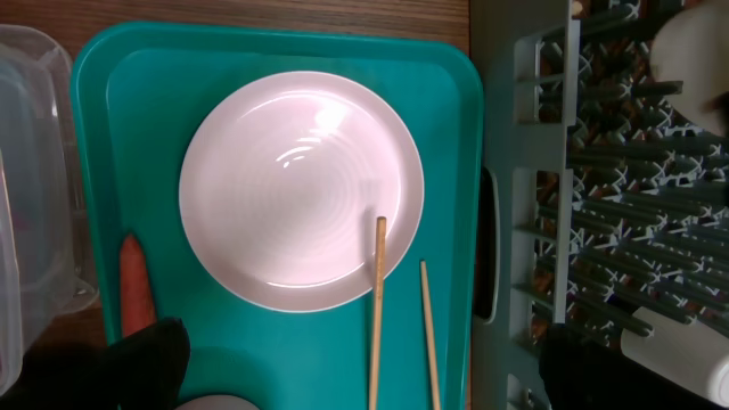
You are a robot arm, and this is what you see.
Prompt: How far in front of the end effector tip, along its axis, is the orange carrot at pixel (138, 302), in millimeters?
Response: 136

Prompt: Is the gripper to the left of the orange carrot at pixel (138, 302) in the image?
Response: no

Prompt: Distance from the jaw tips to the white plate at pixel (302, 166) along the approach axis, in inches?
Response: 8.2

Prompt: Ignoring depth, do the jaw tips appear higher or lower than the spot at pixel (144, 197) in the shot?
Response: lower

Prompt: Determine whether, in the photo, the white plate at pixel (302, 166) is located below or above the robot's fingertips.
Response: above

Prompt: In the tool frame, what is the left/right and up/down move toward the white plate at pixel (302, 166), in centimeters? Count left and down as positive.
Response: [5.0, 3.0]

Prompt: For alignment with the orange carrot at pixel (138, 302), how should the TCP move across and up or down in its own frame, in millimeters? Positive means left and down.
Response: [163, 106]

